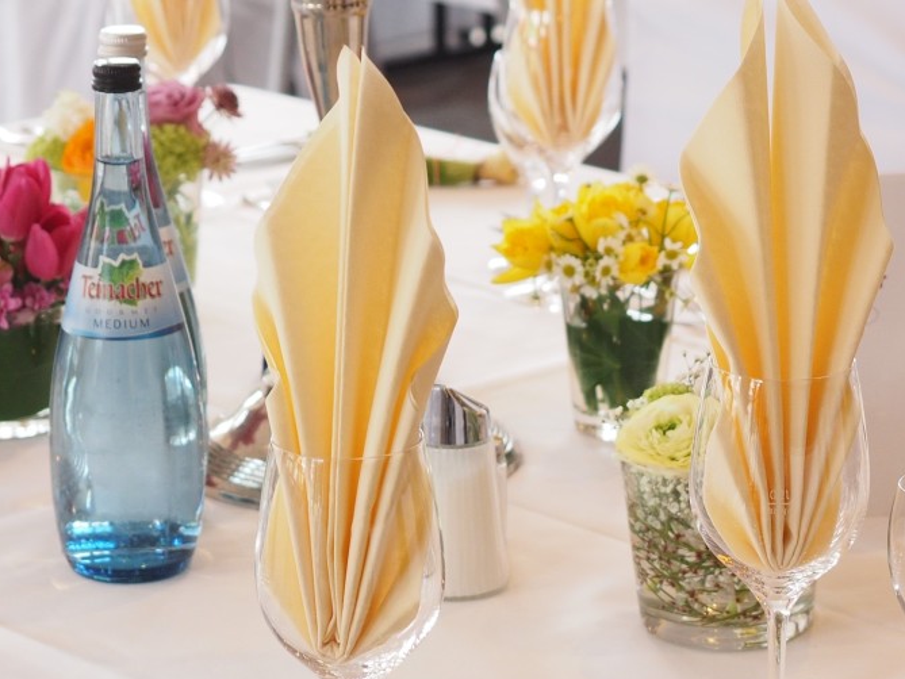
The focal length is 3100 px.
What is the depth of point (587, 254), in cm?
181.4
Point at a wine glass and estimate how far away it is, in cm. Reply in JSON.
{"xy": [352, 635], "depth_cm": 127.0}
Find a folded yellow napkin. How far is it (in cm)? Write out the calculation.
Position in the image: (349, 364)
Edge pixels: (345, 659), (359, 61)
Size in the image = sqrt((359 - 345)^2 + (659 - 61)^2) = 598 px
True size ≈ 24.5 cm
Depth = focal length * true size / size in the image = 3100 * 24.5 / 598 = 127.0 cm
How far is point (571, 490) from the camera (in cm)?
181.1
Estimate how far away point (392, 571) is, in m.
1.264
